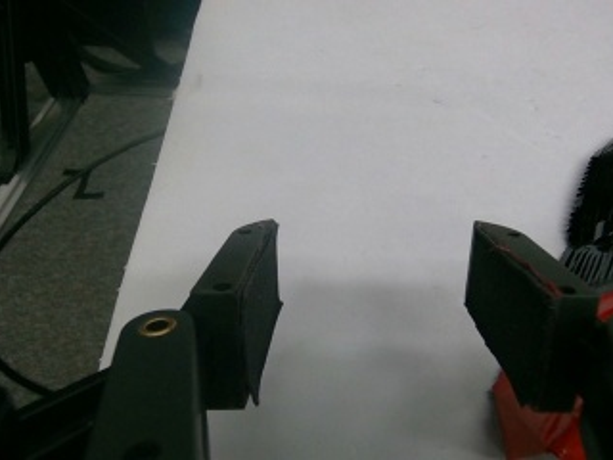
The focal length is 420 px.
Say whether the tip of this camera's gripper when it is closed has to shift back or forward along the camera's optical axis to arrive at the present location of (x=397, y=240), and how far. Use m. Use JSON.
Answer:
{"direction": "forward", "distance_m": 0.031}

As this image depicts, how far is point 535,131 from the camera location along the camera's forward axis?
17.9cm

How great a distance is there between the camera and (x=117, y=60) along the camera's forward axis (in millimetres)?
1224

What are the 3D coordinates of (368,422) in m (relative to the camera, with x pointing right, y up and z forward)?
(0.016, -0.050, 0.107)

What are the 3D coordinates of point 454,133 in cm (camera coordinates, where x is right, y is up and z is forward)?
(6.5, 4.2, 17.8)

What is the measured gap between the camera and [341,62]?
212 mm

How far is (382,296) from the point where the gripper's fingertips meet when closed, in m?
0.023

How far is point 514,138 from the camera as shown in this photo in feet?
0.578

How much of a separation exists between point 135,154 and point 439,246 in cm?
106.2

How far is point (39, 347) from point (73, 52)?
805 mm

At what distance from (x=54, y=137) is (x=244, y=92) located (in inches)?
44.04

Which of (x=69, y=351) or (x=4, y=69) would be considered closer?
(x=69, y=351)

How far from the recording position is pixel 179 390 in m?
0.054

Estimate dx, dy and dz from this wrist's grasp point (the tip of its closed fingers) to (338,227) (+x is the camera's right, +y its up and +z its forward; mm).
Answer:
(-6, 9, 35)

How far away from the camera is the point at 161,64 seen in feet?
3.927

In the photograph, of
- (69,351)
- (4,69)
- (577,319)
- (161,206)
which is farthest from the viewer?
(4,69)

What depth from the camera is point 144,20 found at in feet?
3.698

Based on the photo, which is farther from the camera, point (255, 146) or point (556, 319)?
point (255, 146)

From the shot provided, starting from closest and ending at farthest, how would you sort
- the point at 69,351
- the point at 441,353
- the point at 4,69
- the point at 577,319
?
the point at 577,319 < the point at 441,353 < the point at 69,351 < the point at 4,69

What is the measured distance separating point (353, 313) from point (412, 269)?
0.026m

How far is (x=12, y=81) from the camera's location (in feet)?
3.482

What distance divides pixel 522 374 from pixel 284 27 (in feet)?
0.718

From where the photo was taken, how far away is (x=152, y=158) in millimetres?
1062

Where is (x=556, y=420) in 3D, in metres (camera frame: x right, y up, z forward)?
(0.044, -0.033, 0.069)

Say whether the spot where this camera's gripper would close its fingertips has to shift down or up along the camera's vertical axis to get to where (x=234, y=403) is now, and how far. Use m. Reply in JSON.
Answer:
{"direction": "down", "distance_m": 0.023}

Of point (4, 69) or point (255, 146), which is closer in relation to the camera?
point (255, 146)

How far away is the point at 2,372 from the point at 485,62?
0.883 meters
